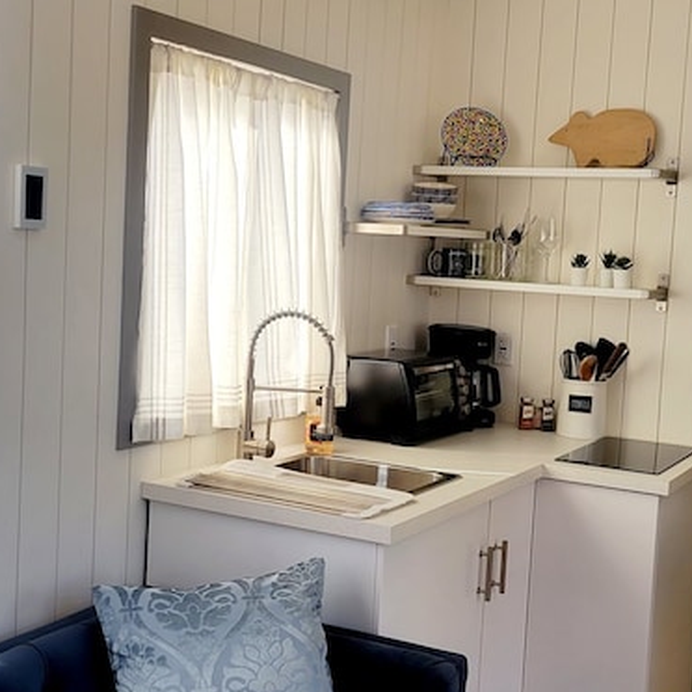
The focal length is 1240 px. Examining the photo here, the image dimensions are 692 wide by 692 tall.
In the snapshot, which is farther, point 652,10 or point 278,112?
point 652,10

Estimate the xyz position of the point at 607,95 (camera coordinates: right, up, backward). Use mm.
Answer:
(823, 788, -3907)

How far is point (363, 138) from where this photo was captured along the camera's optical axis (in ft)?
12.2

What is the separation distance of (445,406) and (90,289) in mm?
1435

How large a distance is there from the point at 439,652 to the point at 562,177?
6.12 ft

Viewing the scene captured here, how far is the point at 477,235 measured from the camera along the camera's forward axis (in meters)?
3.94

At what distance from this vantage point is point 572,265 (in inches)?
157

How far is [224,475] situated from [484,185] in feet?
5.34

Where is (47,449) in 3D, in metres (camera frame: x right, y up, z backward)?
(-0.63, -0.22, -2.58)

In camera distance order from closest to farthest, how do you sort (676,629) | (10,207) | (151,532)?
(10,207) < (151,532) < (676,629)

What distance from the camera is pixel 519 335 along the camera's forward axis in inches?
162

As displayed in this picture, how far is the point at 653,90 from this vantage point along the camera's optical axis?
3836mm

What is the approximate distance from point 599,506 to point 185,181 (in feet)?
4.74

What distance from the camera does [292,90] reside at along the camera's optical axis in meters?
3.33

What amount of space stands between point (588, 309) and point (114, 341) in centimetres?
179

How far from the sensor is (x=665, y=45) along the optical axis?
3808 mm

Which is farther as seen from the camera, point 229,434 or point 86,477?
point 229,434

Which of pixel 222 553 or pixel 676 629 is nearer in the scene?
pixel 222 553

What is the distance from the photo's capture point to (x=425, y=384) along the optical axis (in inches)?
145

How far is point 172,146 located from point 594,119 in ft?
5.16

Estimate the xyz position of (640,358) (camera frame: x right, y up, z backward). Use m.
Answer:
(0.93, -0.04, -3.91)

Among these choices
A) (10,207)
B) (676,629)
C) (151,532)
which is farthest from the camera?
(676,629)

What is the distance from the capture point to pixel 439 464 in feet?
11.0
